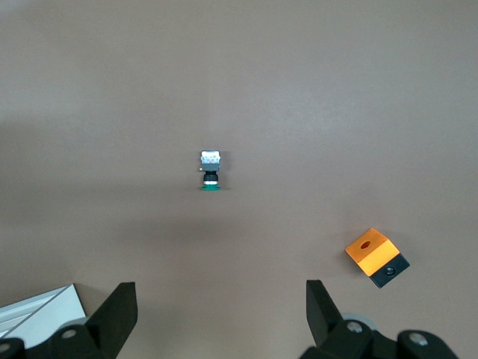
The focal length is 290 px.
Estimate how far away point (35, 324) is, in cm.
49.7
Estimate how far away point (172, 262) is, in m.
0.612
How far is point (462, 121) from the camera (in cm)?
54.8
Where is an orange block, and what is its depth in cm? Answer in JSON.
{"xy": [372, 250], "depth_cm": 52.0}
